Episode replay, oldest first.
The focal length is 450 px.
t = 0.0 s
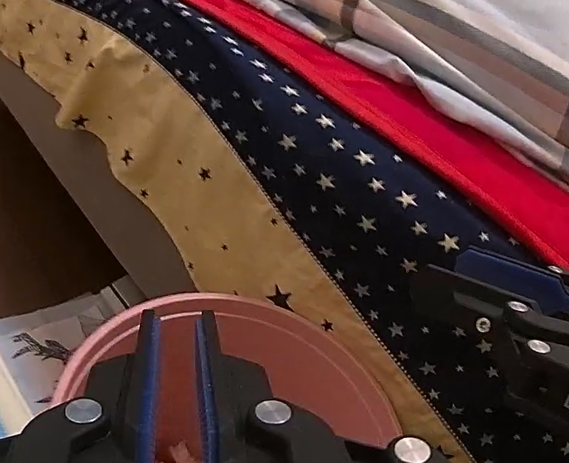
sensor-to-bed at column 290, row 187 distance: 13 in
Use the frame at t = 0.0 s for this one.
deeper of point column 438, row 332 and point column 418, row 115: point column 418, row 115
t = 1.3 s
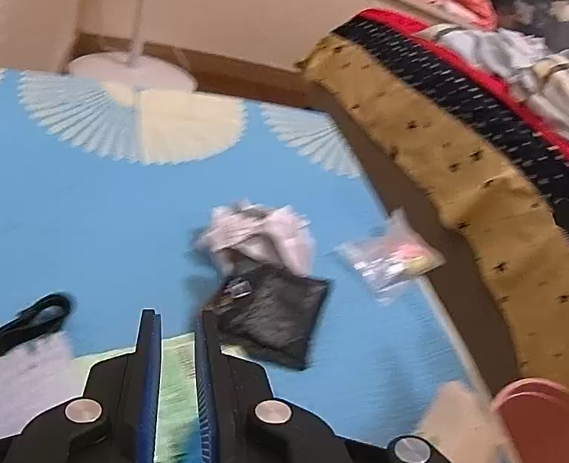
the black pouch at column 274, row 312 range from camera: 12 in
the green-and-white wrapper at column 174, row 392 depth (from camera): 9 in
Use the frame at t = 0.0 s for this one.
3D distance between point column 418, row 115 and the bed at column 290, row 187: 5 in
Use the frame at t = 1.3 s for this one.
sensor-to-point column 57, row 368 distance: 7 in
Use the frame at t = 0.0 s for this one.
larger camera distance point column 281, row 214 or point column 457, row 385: point column 281, row 214
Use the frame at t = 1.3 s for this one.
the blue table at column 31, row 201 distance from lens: 12 in
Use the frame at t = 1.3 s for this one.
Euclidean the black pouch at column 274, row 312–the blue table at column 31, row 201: 8 in
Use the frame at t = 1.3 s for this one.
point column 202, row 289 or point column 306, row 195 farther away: point column 306, row 195
